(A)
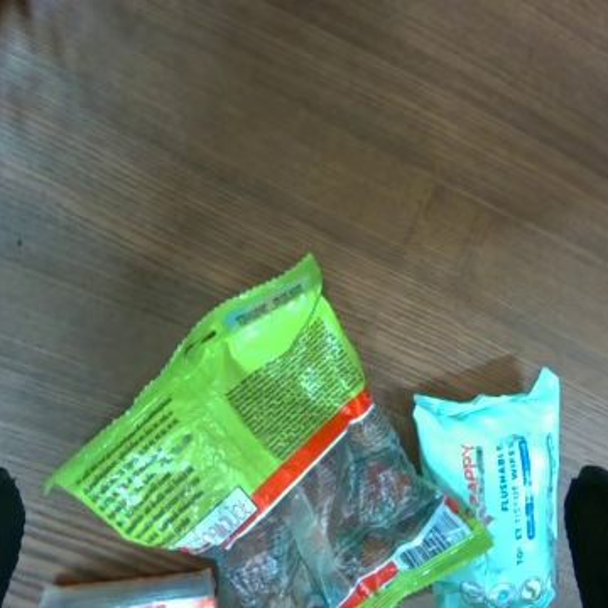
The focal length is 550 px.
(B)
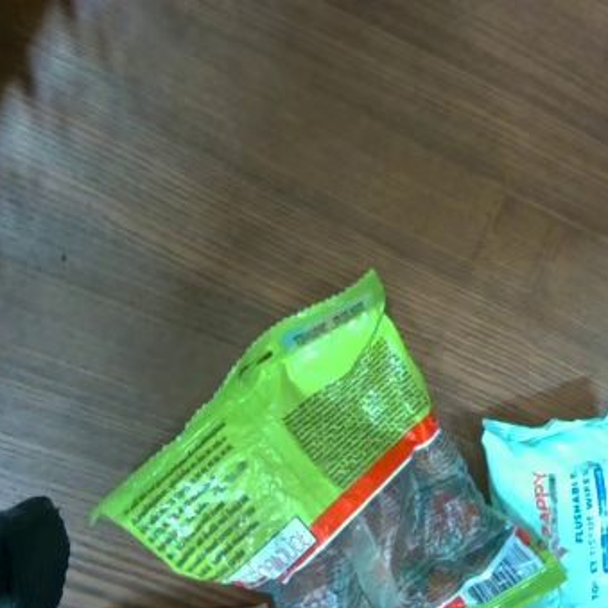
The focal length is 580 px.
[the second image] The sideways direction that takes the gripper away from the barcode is left.
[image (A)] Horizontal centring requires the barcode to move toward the left.
